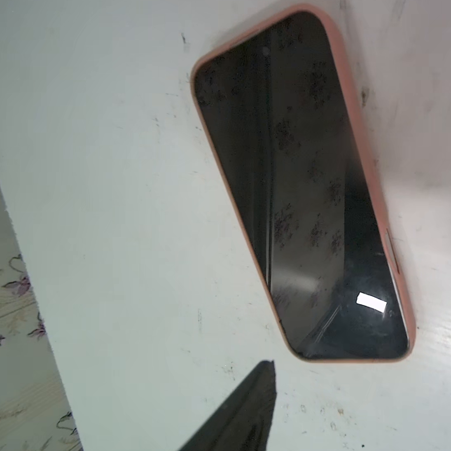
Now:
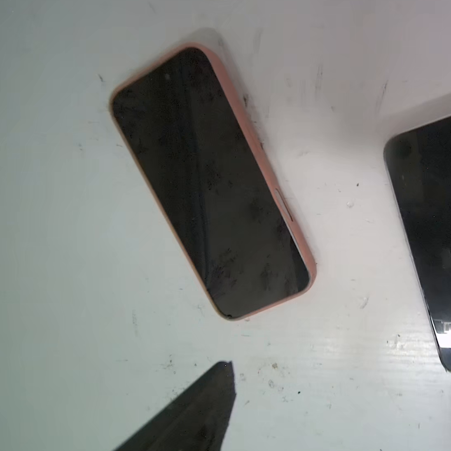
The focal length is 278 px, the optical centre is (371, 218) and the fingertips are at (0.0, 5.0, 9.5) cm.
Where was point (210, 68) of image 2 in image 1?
[326, 44]
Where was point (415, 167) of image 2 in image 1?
out of view
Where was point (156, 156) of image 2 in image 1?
[232, 146]
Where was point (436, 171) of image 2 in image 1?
out of view
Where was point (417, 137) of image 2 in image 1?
out of view
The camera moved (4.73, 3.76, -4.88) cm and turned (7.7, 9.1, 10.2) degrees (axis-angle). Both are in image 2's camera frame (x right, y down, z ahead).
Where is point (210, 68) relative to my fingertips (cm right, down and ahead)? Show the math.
Match in image 1: (326, 44)
Lens distortion: small
Corrected for the turn = (326, 44) rotated by (-7.7, -9.1, -10.2) degrees = (257, 100)
Parallax in x = 257 − 210 = 47 px
Pixels from centre = 257 − 371 = -114 px
Depth = (focal length × move right − pixels from centre × move ahead) ÷ parallax = (278 × 4.73 − (-114) × (-4.88)) ÷ 47 = (1314.94 − 556.32) ÷ 47 = 758.62 ÷ 47 = 16.1 cm
Right of the camera ≈ -9.4 cm
Down from the camera ≈ -8.2 cm
Offset = (right, down, depth) − fingertips = (-9.4, -8.2, 16.1) − (0.0, 5.0, 9.5) = (-9.4, -13.2, 6.6) cm
Between the fingers? no
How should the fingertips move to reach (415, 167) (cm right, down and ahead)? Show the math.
Match in image 1: out of view, so can't triangulate
Estimated depth ≈ 15.4 cm
Right of the camera = (x − centre x) × depth ÷ focal length = (415 − 371) × 15.4 ÷ 278 = 2.4 cm
Down from the camera = (y − centre y) × depth ÷ focal length = (167 − 218) × 15.4 ÷ 278 = -2.8 cm
Offset = (right, down, depth) − fingertips = (2.4, -2.8, 15.4) − (0.0, 5.0, 9.5) = (2.4, -7.8, 5.9) cm
Between the fingers? no
